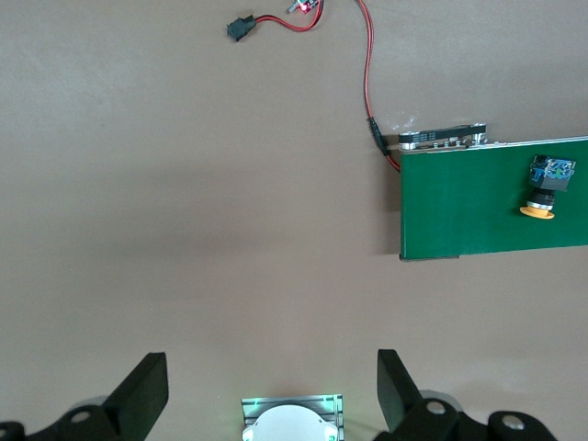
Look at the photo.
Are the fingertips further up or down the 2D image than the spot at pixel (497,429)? Up
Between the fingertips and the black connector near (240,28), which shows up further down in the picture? The fingertips
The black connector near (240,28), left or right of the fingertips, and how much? Left by 6.4cm
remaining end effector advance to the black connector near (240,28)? Approximately 32.1cm
